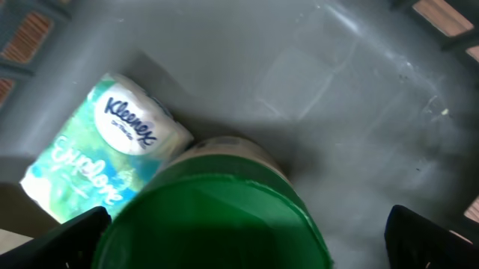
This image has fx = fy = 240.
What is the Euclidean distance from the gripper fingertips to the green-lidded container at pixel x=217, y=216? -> roughly 3.2 cm
